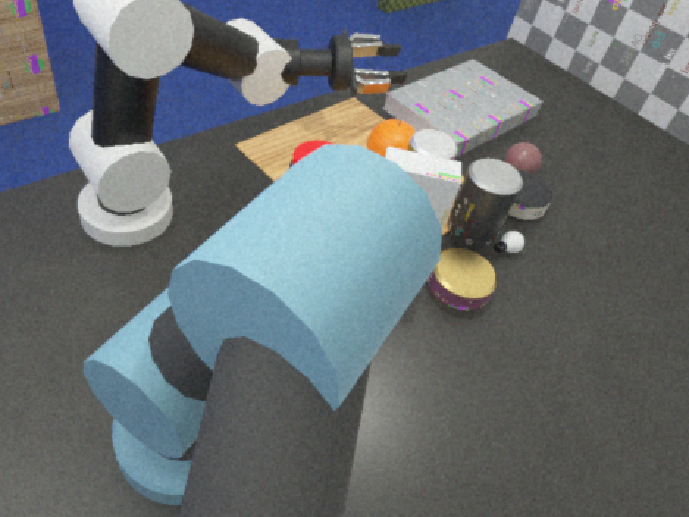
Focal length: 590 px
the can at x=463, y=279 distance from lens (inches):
30.3
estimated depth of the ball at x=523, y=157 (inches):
37.3
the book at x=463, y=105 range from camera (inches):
41.4
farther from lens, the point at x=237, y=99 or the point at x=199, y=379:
point at x=237, y=99
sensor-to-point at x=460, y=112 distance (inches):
40.7
